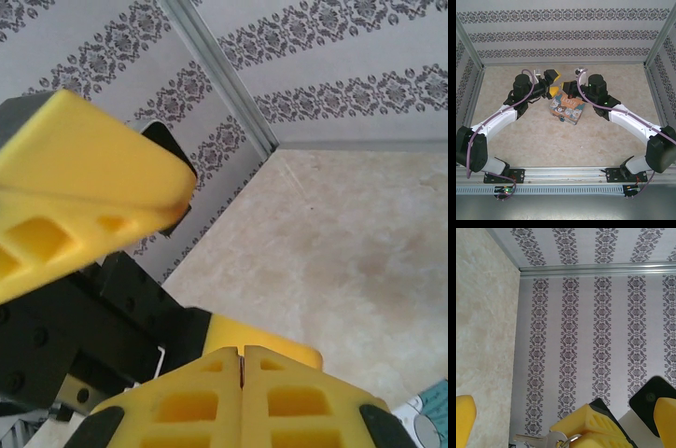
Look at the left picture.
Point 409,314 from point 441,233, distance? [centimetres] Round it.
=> Around 11 cm.
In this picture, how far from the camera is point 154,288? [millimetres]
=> It's 179 mm away.
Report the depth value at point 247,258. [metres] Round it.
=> The camera is 0.59 m from point 247,258.
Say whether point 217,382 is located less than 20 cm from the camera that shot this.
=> Yes.
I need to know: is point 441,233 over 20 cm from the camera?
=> Yes.
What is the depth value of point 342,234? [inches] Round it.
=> Roughly 20 in from the viewpoint.
